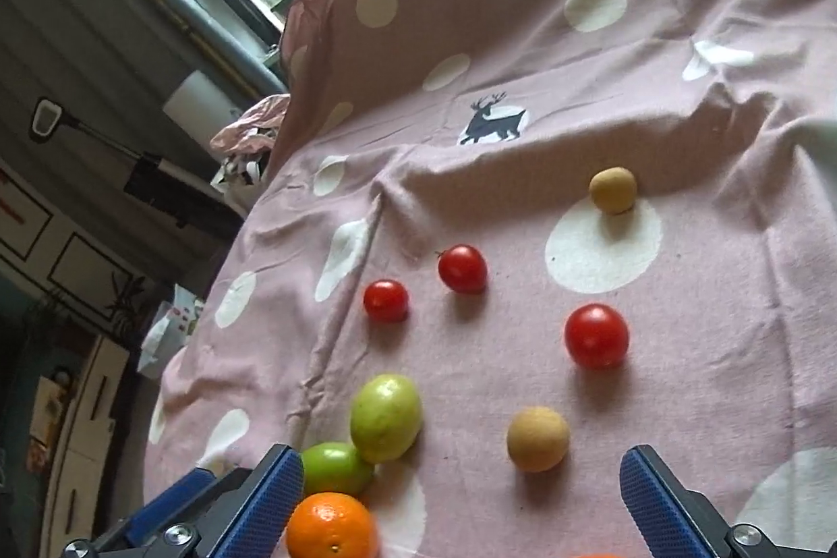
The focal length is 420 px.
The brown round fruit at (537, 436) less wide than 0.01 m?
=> No
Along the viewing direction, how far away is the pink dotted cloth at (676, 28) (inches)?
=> 10 in
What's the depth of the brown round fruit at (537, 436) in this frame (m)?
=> 0.16 m
